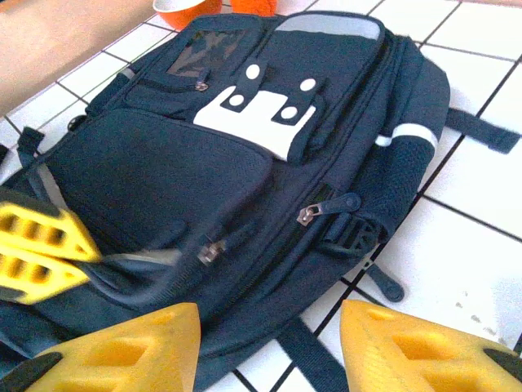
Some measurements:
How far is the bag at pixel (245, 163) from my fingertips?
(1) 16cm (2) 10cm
1
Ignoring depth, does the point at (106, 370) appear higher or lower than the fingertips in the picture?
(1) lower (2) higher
1
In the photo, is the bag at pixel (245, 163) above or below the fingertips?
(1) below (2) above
2
